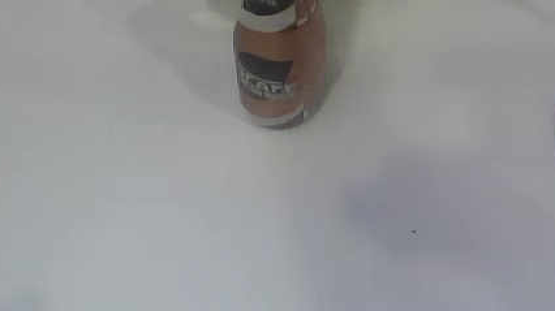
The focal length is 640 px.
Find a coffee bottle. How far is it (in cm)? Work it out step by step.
Position in the image: (280, 25)
Opposite edges: (235, 27), (325, 27)
Span in pixels = 325 - 235 = 90 px
Actual span ~ 5.2 cm
Distance from the camera = focal length * actual span / span in pixels = 640 * 5.2 / 90 = 37.0 cm
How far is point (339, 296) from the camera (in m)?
0.41
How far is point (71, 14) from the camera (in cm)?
48.2
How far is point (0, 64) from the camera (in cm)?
47.0
